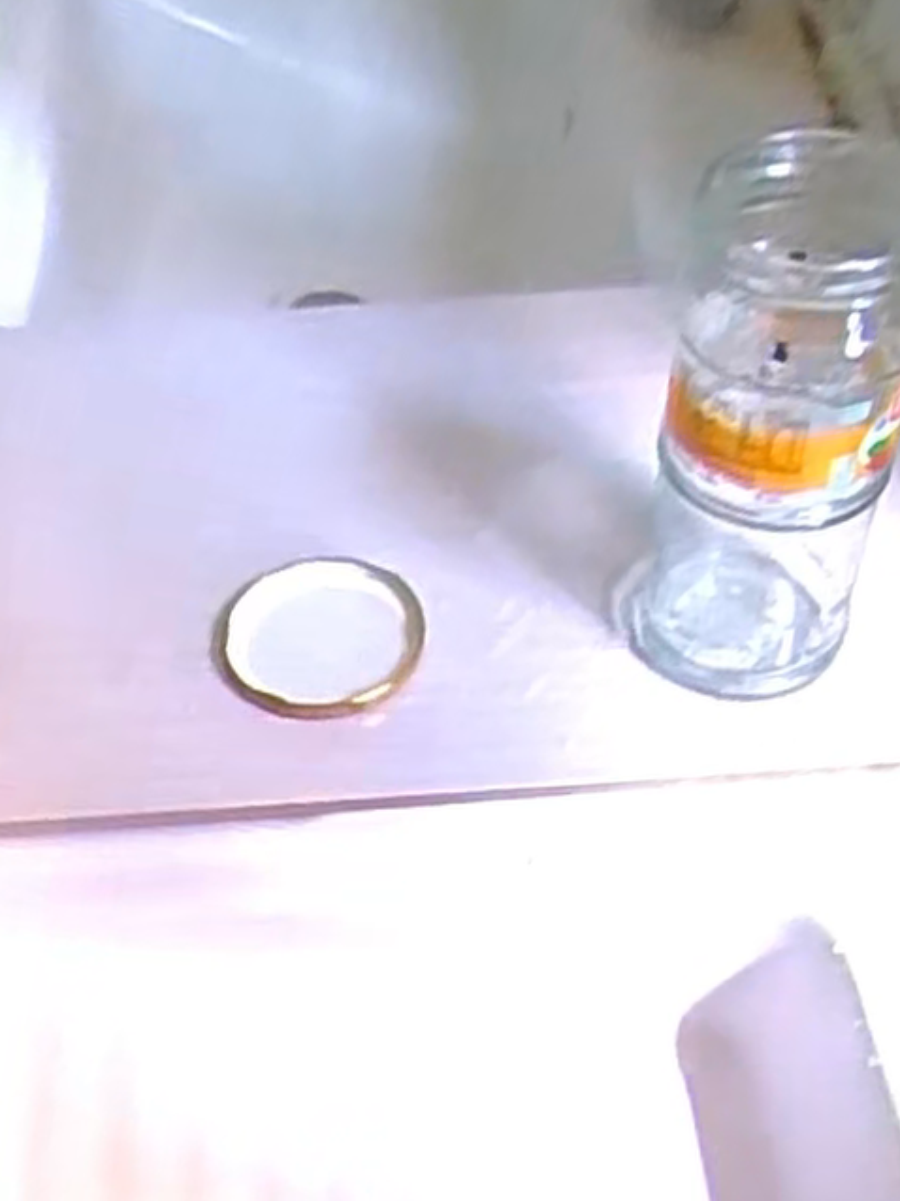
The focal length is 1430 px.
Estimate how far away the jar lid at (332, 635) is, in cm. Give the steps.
Edges: (212, 639), (426, 638)
Actual size ≈ 8.4 cm
Size in the image = √((426 − 212)² + (639 − 638)²) = 214 px
Distance = focal length × actual size ÷ size in the image = 1430 × 8.4 ÷ 214 = 56.1 cm
